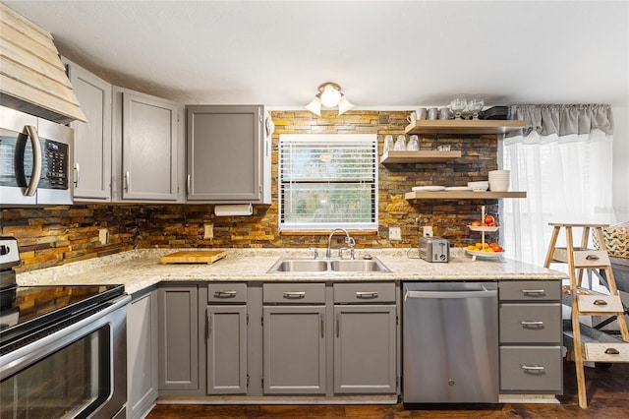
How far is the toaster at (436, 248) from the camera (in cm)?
237.5
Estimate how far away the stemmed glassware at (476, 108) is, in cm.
247.3
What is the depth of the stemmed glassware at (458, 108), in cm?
247.7
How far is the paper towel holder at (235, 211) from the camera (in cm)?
260.2
